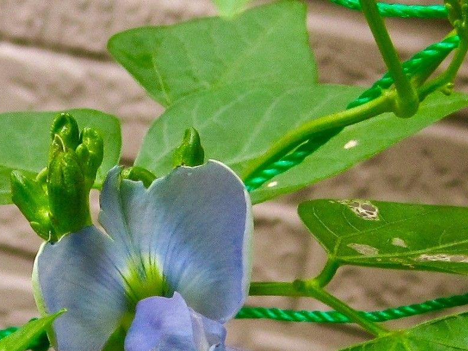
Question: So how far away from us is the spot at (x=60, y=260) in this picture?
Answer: It's 6.6in away.

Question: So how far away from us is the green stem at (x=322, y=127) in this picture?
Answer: It's 7.9in away.

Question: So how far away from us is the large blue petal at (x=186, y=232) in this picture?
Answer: It's 6.8in away.

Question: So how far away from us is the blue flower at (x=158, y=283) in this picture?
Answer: It's 7.1in away.

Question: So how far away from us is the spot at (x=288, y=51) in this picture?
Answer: It's 10.4in away.

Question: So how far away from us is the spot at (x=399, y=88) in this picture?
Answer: It's 7.3in away.

